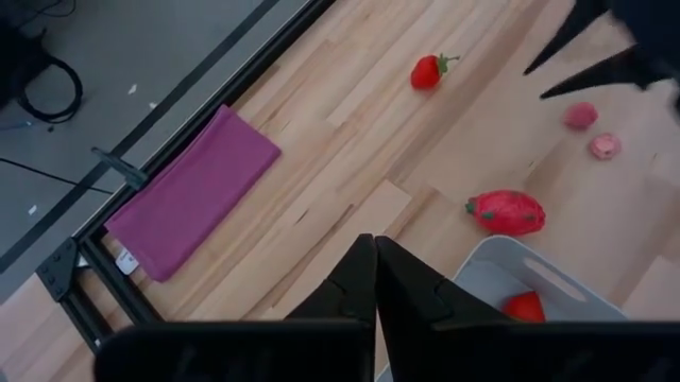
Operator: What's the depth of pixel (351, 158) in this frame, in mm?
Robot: 445 mm
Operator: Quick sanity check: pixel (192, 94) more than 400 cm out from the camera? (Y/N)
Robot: N
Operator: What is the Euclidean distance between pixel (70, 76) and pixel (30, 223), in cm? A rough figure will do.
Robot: 73 cm
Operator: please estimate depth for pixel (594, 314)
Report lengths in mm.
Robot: 304 mm
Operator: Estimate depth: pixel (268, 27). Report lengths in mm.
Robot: 1712 mm
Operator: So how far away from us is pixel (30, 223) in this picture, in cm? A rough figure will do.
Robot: 156 cm
